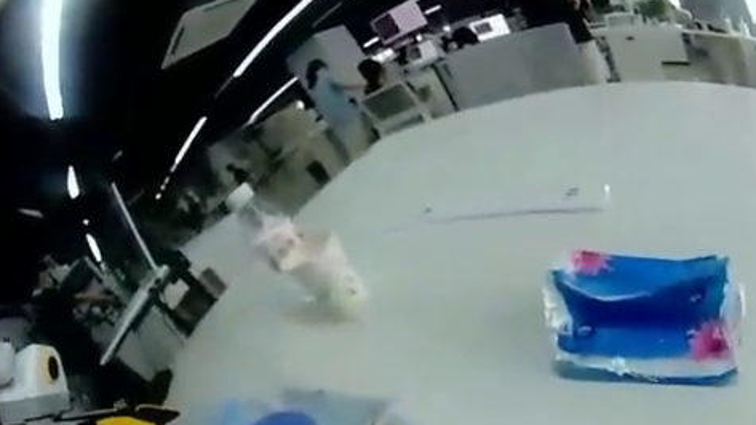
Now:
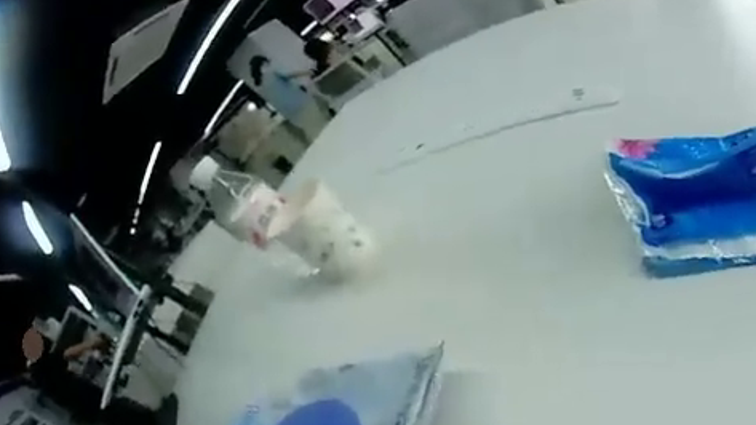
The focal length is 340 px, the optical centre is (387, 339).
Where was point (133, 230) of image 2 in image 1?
[159, 196]
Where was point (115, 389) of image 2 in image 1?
[116, 350]
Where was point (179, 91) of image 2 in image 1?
[236, 74]
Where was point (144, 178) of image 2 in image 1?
[182, 148]
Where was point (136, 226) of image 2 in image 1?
[163, 192]
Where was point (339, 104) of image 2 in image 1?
[383, 129]
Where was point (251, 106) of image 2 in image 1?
[300, 104]
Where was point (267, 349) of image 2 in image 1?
[261, 356]
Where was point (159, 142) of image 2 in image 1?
[204, 118]
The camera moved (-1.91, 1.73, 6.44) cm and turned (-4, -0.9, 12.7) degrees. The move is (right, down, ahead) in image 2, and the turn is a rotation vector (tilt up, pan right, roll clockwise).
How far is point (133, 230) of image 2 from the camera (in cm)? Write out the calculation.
Same point in image 1: (159, 196)
Lens distortion: too large to triangulate
Depth ≈ 406.4 cm
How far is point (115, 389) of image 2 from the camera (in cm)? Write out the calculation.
Same point in image 1: (116, 350)
Lens distortion: too large to triangulate
Depth ≈ 50.3 cm
